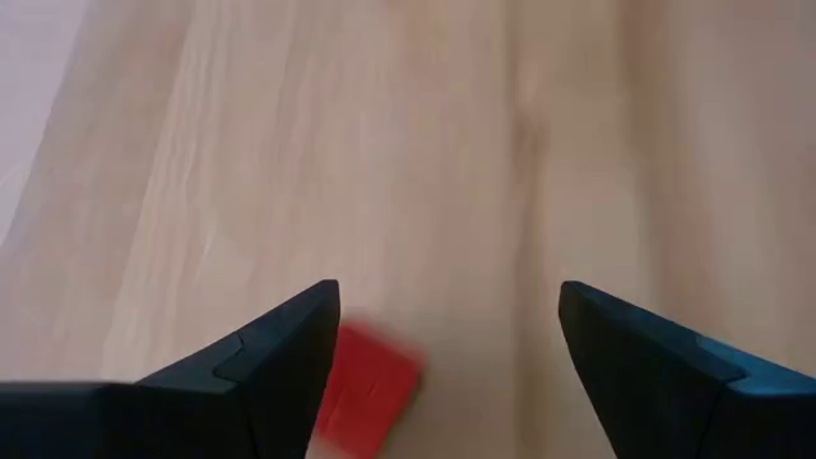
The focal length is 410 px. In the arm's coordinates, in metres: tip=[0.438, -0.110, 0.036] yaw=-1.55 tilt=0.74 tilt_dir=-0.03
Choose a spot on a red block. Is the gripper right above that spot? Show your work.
Red block: pixel (375, 370)
Going straight down, the gripper lands at: (436, 328)
Error right in the image ≈ -0.020 m
Error up in the image ≈ -0.014 m
Image right, in the arm's axes = (cos(yaw), sin(yaw)) = (cos(-1.55), sin(-1.55)) = (0.021, -1.000)
Image up, in the arm's axes = (-sin(yaw), cos(yaw)) = (1.000, 0.021)
Move = error right × image right + error up × image up = -0.020 × (0.021, -1.000) + (-0.014) × (1.000, 0.021) = (-0.014, 0.020) m
New position = tip + move = (0.438, -0.110) + (-0.014, 0.020) = (0.424, -0.090) m
Distance to move = √((-0.014)² + 0.020²) = 0.024 m
Lined up (within 0.02 m)? 0.024 ≥ 0.02, so no
